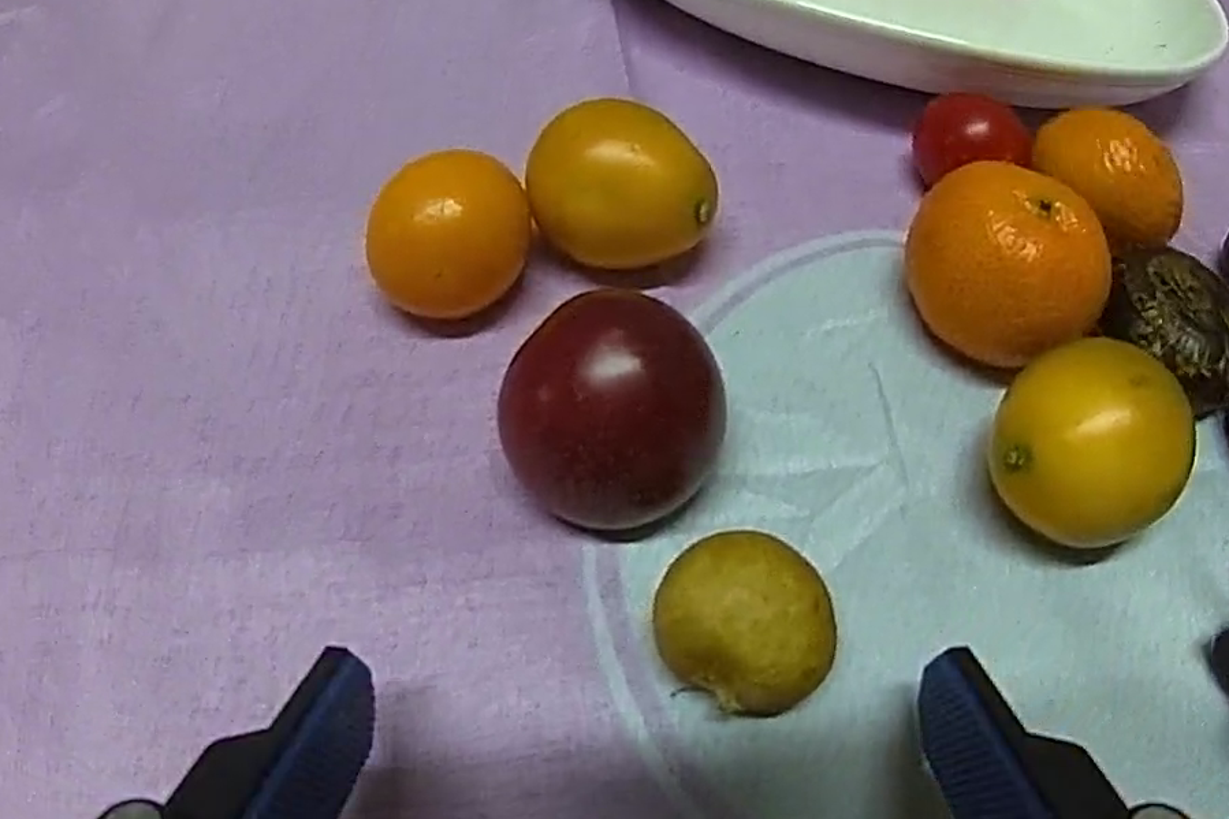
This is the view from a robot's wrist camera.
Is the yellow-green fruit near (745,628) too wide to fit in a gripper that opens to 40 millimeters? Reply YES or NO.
NO
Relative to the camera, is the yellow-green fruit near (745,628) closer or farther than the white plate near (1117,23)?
Closer
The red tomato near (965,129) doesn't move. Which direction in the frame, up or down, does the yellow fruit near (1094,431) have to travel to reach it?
Up
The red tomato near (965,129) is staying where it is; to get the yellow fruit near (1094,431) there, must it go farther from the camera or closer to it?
Farther
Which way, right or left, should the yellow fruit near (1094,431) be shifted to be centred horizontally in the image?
Left
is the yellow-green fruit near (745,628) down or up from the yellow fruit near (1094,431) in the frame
Down
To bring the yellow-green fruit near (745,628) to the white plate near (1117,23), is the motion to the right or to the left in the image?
Right
